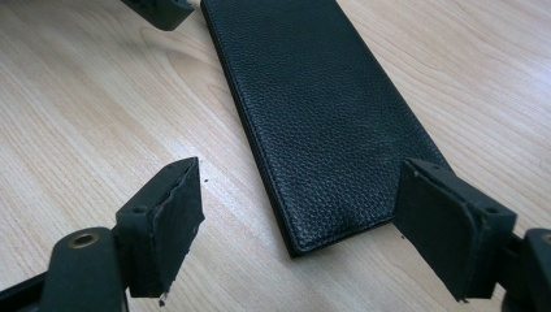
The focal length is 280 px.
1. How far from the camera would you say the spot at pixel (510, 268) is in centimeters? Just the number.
6.3
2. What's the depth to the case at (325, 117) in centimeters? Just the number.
16.2
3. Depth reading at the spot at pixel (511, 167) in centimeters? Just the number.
17.5
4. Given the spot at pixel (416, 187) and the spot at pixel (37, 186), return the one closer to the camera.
spot at pixel (416, 187)
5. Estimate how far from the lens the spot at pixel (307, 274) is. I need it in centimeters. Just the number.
13.1
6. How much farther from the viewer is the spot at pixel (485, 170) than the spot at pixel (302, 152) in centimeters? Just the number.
2.8
